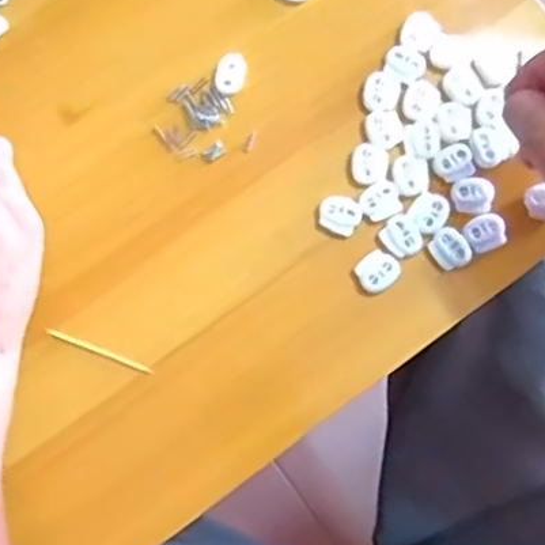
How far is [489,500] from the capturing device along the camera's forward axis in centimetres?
47.8

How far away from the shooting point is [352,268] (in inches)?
16.34

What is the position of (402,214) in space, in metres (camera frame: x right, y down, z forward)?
(0.069, -0.031, 0.419)

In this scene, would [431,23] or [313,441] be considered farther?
[313,441]

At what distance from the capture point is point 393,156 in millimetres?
429

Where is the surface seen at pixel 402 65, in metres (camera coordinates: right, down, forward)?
(0.072, -0.115, 0.436)

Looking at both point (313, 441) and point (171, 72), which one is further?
point (313, 441)

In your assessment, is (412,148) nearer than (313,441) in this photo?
Yes

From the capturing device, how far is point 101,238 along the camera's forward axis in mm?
411

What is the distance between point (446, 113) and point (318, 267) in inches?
4.35

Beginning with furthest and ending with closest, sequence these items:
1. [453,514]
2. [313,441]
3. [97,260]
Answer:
[313,441], [453,514], [97,260]

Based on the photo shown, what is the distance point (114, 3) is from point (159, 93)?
0.061 meters

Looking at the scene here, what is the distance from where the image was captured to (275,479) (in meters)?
0.869

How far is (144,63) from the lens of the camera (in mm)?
429

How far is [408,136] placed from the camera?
16.87 inches

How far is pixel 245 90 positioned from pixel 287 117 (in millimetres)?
28

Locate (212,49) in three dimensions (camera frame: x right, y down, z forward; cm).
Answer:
(-3.4, -12.6, 43.7)

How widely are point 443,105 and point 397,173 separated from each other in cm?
4.7

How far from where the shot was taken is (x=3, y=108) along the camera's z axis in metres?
0.414

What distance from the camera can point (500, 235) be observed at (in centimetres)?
41.8

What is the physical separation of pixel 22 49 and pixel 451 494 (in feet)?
1.210

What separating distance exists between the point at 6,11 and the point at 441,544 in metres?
0.414

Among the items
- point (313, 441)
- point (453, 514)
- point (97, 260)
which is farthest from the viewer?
point (313, 441)
